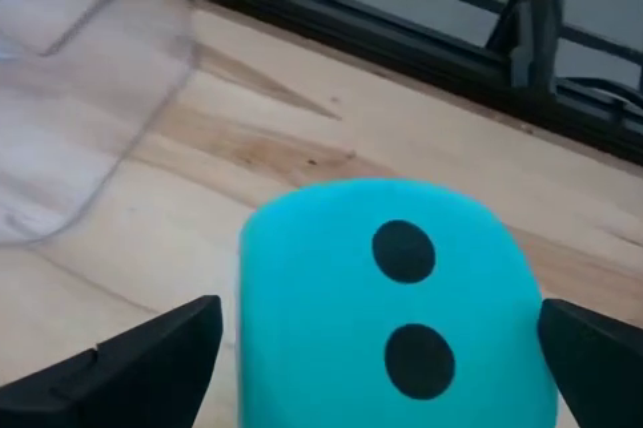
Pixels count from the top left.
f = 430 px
<question>Relative to the claw's center line in the wrist camera, how far up or down is the cyan die (centimetres)?</question>
<answer>1.2 down</answer>
<question>To get my fingers lined up with the cyan die, which way and how far do I move sideways (centimetres)?</question>
<answer>0.3 to the right</answer>
